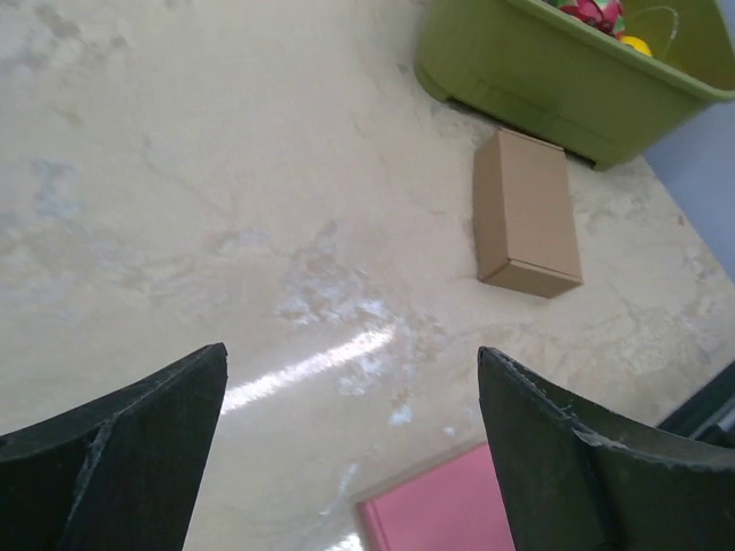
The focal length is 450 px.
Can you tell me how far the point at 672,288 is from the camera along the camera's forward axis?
1.915ft

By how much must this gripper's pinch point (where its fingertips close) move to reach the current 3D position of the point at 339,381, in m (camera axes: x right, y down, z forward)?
(-0.023, 0.064, 0.239)

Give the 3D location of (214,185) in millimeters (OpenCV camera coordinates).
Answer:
(-152, -89, 422)

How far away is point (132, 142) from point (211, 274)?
5.94 inches

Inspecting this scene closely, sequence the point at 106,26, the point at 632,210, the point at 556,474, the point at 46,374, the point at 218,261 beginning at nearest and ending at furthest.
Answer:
the point at 556,474 < the point at 46,374 < the point at 218,261 < the point at 106,26 < the point at 632,210

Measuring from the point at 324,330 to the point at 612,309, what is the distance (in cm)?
35.4

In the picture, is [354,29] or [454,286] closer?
[454,286]

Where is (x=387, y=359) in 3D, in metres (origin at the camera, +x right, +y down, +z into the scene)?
(0.012, 0.074, 0.410)

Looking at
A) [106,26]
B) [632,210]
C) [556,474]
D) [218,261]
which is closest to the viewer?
[556,474]

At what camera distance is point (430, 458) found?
0.387 meters

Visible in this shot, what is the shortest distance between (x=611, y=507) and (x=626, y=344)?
52.0cm

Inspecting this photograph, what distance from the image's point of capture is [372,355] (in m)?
0.407

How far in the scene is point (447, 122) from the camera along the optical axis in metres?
0.567

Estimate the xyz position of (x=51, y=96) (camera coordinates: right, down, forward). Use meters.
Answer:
(-0.295, -0.166, 0.404)

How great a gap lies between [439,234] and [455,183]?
8.0cm

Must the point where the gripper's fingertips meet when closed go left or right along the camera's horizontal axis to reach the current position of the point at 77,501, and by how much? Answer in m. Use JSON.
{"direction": "left", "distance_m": 0.041}

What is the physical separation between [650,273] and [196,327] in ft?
1.814

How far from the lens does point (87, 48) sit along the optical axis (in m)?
0.437

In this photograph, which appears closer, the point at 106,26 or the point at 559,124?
the point at 106,26

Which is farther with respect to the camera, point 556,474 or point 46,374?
point 46,374

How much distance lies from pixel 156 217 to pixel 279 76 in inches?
8.88

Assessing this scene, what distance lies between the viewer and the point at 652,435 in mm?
78

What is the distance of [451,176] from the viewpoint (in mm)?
531

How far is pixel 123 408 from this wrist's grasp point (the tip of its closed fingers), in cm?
7.3

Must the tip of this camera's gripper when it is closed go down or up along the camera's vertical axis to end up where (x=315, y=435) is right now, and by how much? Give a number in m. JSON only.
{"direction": "down", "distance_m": 0.103}

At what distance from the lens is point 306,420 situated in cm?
36.5

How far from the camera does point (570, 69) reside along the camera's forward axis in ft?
1.607
